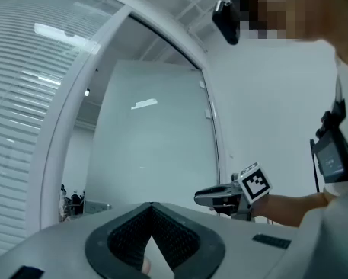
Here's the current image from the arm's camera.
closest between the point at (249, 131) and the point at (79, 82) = the point at (79, 82)
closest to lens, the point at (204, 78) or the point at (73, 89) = the point at (73, 89)
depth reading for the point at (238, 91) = 45.9 in
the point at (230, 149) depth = 40.8 in
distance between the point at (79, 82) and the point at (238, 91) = 53.8 in
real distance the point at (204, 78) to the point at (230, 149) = 30.3 in
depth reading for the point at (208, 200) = 11.1 in
